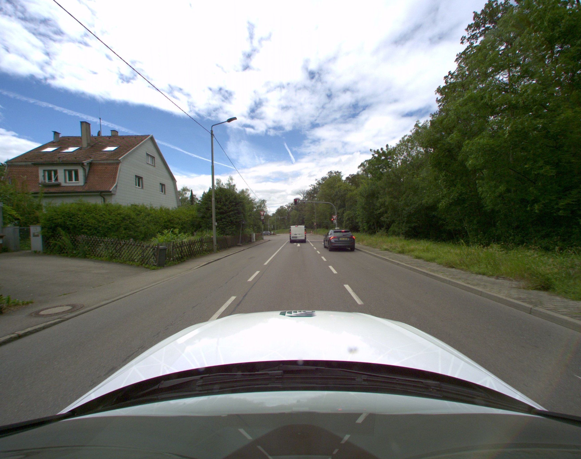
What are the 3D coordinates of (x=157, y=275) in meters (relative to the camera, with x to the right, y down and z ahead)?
(-5.18, 1.76, 8.23)

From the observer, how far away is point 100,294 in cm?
573

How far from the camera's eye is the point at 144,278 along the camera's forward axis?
770 cm

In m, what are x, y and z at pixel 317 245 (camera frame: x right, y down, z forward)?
(2.18, 1.63, 20.53)

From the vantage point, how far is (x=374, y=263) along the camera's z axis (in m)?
9.46

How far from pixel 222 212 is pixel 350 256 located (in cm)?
1221

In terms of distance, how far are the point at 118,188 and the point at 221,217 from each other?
32.1ft

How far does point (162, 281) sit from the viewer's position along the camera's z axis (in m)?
7.38

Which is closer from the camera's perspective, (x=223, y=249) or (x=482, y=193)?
(x=482, y=193)

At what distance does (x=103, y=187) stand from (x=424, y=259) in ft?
80.4

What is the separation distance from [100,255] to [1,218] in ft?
18.1

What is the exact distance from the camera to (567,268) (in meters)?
4.60

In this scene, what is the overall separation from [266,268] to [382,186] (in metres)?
20.0

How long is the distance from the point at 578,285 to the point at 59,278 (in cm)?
1332

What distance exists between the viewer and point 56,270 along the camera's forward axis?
25.9ft

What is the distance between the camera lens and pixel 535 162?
8779 mm

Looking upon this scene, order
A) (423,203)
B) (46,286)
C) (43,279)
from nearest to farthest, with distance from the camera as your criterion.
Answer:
1. (46,286)
2. (43,279)
3. (423,203)

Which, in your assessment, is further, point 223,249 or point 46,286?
point 223,249

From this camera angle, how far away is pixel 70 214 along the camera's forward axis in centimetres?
1060

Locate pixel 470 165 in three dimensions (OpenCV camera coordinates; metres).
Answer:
(8.28, -2.90, 10.21)

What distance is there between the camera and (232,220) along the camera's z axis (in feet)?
64.6

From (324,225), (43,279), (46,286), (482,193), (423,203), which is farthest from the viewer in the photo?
(324,225)
